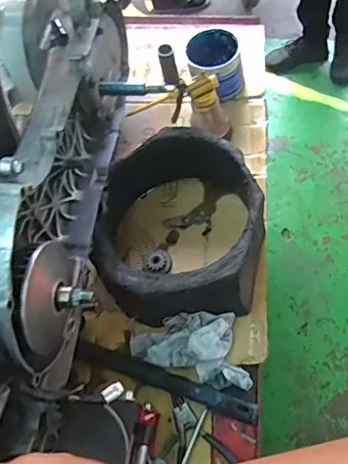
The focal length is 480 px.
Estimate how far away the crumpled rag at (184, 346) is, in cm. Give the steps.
Edges: (130, 338), (253, 383)
Real size ≈ 18.1 cm
Size in pixels = √((253 − 130)² + (383 − 338)²) = 131 px
Depth = focal length × real size / size in pixels = 480 × 18.1 / 131 = 66.3 cm
